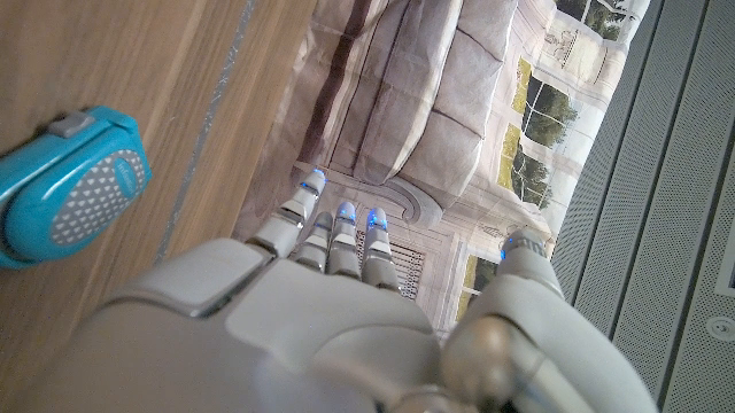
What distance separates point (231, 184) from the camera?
1.423 ft

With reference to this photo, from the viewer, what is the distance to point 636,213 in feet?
4.023

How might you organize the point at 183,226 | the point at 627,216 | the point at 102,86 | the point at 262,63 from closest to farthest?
the point at 102,86 → the point at 183,226 → the point at 262,63 → the point at 627,216

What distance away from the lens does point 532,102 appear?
0.720 meters

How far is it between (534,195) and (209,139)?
78.5cm

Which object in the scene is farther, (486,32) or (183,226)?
(486,32)

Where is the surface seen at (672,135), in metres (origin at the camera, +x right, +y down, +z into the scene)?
(1.491, -0.366, 1.277)

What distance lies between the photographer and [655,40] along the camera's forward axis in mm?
1373

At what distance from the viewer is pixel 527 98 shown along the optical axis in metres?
0.711

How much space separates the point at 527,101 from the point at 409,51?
0.387m

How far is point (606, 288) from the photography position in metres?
1.218

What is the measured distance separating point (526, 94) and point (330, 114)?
1.704ft

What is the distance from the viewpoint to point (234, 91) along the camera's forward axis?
13.04 inches

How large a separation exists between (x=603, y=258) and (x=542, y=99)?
3.281ft

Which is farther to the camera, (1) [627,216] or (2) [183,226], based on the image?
(1) [627,216]

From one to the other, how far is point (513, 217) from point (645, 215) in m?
1.056

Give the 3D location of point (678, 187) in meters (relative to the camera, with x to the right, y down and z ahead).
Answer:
(1.356, -0.115, 1.139)

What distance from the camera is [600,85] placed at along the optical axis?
72.8 cm

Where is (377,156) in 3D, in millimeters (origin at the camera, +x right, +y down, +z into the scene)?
(12, -116, 548)

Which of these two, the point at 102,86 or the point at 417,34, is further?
the point at 417,34

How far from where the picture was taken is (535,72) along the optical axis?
711 mm

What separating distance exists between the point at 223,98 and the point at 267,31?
0.418 feet

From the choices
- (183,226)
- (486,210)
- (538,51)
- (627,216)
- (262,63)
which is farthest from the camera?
(627,216)
